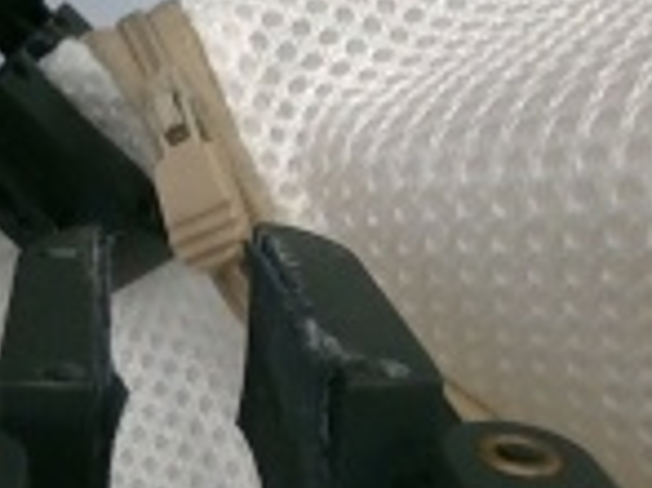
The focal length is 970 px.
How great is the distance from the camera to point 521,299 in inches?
5.34

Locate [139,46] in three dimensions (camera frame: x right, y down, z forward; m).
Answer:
(-0.027, -0.029, 0.140)

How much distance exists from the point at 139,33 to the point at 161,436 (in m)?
0.066

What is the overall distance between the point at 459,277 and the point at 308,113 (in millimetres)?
31

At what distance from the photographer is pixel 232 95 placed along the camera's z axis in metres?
0.138

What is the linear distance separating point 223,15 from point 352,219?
35 millimetres

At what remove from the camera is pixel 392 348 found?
80 mm

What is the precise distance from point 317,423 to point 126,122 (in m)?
0.085

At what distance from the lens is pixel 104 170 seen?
151 mm

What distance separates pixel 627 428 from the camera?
0.394ft

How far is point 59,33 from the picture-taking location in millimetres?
156

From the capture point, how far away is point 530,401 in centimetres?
12.9

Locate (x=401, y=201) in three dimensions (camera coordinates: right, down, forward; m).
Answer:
(0.009, -0.006, 0.134)

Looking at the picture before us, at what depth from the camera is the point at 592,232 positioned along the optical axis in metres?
0.129

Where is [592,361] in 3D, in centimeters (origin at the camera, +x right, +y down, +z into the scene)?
(3.1, 1.4, 12.4)

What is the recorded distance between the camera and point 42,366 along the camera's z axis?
73 millimetres
